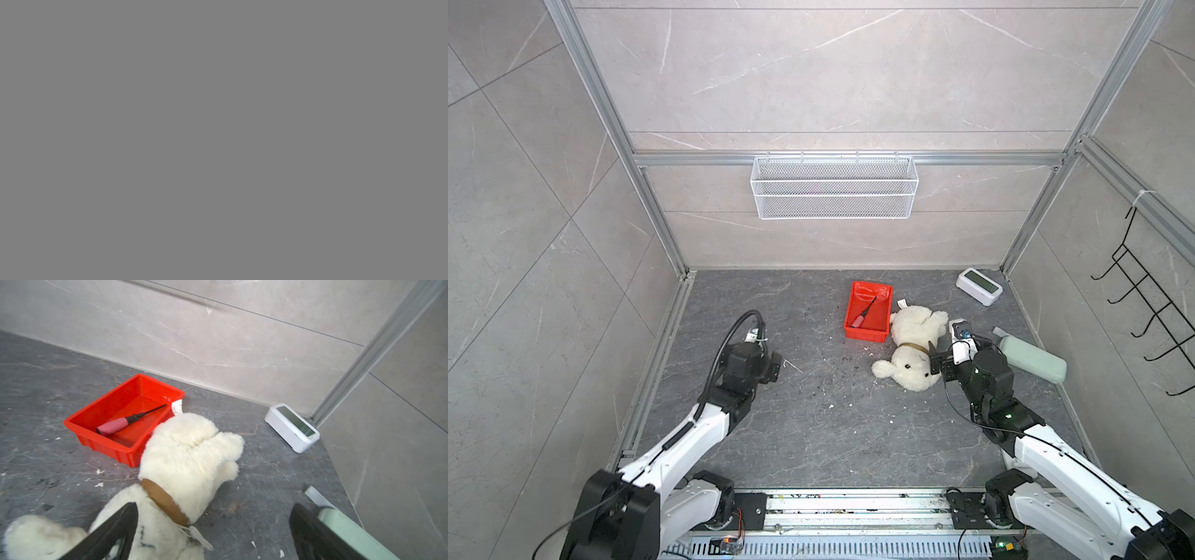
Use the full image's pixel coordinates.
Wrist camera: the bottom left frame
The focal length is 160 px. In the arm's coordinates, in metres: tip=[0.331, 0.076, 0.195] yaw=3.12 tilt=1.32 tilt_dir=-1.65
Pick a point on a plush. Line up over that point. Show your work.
Plush: pixel (189, 444)
Spot straight below the gripper: (189, 554)
Error right in the picture ≈ -0.019 m
Error up in the picture ≈ 0.110 m
Picture right, in the arm's axes = (cos(yaw), sin(yaw)) = (cos(3.12), sin(3.12)) = (-1.000, 0.022)
Picture up, in the arm's axes = (-sin(yaw), cos(yaw)) = (-0.022, -1.000)
Move = error right × picture right + error up × picture up = -0.019 × (-1.000, 0.022) + 0.110 × (-0.022, -1.000) = (0.017, -0.110) m
Target = tip + move = (0.331, 0.076) + (0.017, -0.110) = (0.348, -0.034) m
Distance to move = √(0.017² + (-0.110)²) = 0.111 m
Lined up already (within 0.02 m)? 0.111 ≥ 0.02, so no
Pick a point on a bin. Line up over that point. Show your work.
Bin: pixel (106, 447)
Spot straight below the gripper: (189, 554)
Error right in the picture ≈ -0.146 m
Error up in the picture ≈ 0.120 m
Picture right, in the arm's axes = (cos(yaw), sin(yaw)) = (cos(3.12), sin(3.12)) = (-1.000, 0.022)
Picture up, in the arm's axes = (-sin(yaw), cos(yaw)) = (-0.022, -1.000)
Move = error right × picture right + error up × picture up = -0.146 × (-1.000, 0.022) + 0.120 × (-0.022, -1.000) = (0.143, -0.123) m
Target = tip + move = (0.331, 0.076) + (0.143, -0.123) = (0.474, -0.047) m
Distance to move = √(0.143² + (-0.123)²) = 0.189 m
Lined up already (within 0.02 m)? 0.189 ≥ 0.02, so no
